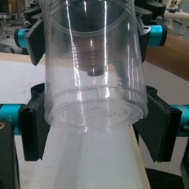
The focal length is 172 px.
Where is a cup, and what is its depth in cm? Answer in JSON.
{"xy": [94, 79], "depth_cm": 7.8}
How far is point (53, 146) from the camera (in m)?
0.258
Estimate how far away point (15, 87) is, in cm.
39.2
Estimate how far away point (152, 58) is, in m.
0.280
